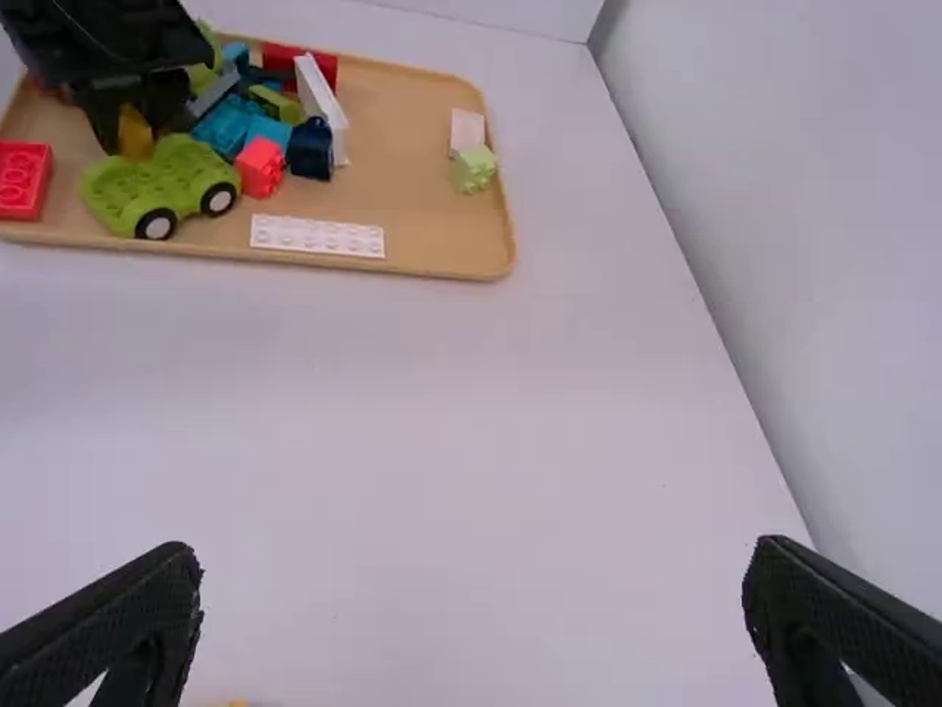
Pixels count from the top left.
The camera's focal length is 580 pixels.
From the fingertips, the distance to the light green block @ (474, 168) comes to 0.45 m.
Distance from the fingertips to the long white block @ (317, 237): 0.37 m.
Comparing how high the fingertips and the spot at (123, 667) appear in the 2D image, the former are higher.
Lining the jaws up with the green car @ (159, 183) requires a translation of 0.22 m to the left and 0.01 m up.
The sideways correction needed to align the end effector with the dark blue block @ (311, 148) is 0.13 m to the left.
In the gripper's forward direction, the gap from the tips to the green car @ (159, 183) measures 0.34 m.
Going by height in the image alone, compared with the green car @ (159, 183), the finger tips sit lower.
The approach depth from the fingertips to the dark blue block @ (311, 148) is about 0.40 m.
